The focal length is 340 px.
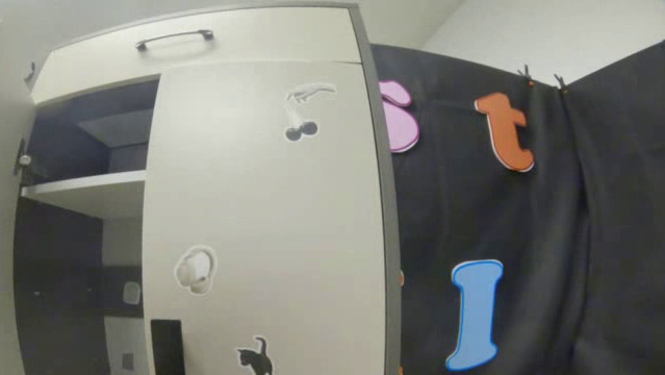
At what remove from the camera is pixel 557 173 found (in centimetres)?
83.5

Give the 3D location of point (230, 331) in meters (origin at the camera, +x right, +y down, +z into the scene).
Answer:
(-0.108, 0.173, 0.313)

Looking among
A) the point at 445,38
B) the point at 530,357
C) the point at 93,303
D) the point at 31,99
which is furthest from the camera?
the point at 445,38

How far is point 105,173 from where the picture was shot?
22.03 inches

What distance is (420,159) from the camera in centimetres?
79.8

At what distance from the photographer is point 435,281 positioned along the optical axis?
77.5 cm

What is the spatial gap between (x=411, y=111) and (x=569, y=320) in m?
0.854

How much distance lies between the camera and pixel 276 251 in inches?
13.54

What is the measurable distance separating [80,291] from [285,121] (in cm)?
48.4

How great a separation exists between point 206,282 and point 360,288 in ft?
0.554

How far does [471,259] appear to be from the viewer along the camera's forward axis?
791 mm

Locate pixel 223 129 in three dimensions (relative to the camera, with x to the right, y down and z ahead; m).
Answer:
(-0.123, -0.080, 0.371)

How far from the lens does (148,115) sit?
0.482m

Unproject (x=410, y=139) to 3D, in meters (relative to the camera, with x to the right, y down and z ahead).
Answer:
(0.191, -0.139, 0.800)

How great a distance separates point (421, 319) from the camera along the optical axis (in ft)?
2.514

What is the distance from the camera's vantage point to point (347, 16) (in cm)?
45.7

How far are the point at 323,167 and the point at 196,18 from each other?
1.072 feet

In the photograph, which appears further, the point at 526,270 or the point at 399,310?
the point at 526,270

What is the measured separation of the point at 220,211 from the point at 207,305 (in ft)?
0.384

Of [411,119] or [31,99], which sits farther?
[411,119]

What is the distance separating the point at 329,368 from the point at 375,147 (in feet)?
0.962

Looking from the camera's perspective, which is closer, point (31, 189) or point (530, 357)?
point (31, 189)

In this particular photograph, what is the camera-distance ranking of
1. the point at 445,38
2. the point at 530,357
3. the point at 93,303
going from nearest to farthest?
the point at 93,303 < the point at 530,357 < the point at 445,38
